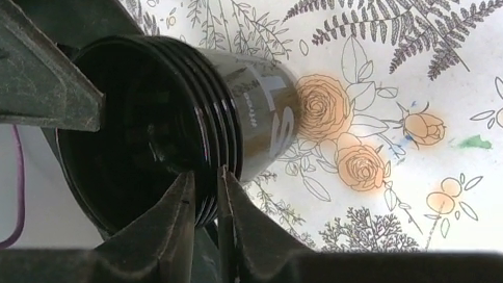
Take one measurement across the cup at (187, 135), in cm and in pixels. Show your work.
Physical span ≈ 12.5 cm
Edge pixels: (56, 135), (294, 135)
Span in pixels = 294 - 56 = 238 px
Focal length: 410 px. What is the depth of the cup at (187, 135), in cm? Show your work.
Distance = focal length × physical span / span in pixels = 410 × 12.5 / 238 = 21.5 cm
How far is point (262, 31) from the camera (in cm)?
24.9
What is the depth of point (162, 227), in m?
0.091
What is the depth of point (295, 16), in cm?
23.5
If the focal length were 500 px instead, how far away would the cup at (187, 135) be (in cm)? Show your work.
Distance = focal length × physical span / span in pixels = 500 × 12.5 / 238 = 26.3 cm
